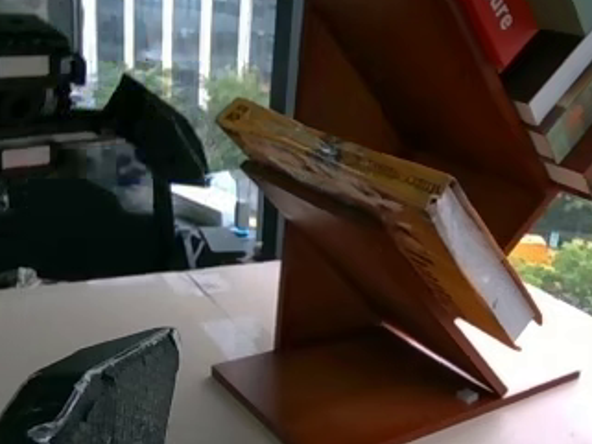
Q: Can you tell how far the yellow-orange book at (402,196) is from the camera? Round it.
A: The yellow-orange book at (402,196) has a depth from the camera of 33 centimeters.
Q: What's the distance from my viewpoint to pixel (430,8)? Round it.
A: Along the camera's viewing axis, pixel (430,8) is 35 centimeters out.
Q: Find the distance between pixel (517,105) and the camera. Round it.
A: Relative to the camera, pixel (517,105) sits at a depth of 36 centimeters.
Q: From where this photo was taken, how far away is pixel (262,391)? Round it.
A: Pixel (262,391) has a depth from the camera of 53 centimeters.
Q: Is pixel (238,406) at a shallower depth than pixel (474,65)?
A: No
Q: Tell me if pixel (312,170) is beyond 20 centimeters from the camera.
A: Yes
